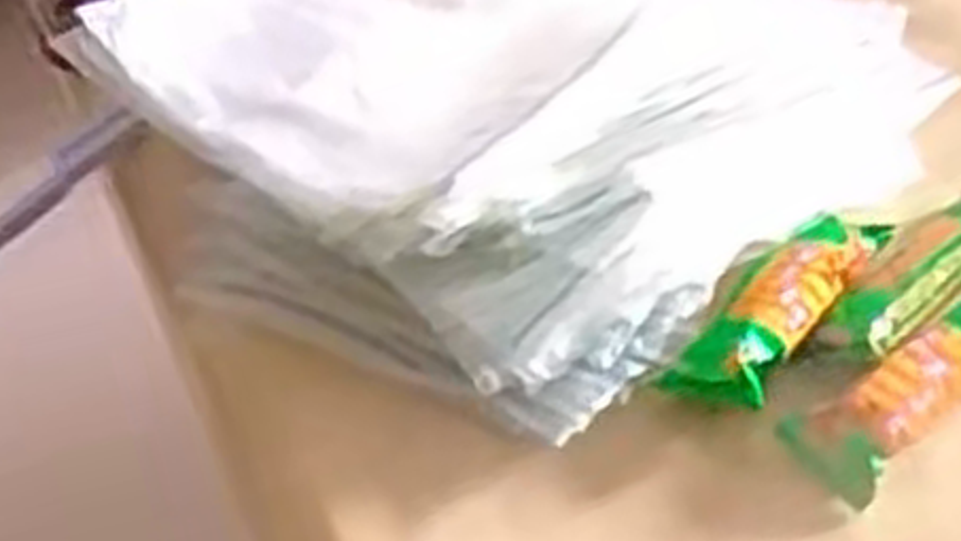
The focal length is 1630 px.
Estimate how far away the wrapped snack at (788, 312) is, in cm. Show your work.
Edge pixels: (839, 215), (697, 400)
True size ≈ 7.0 cm
Apparent size = √((839 - 697)² + (400 - 215)²) = 233 px
Distance = focal length · true size / apparent size = 1630 · 7.0 / 233 = 49.0 cm
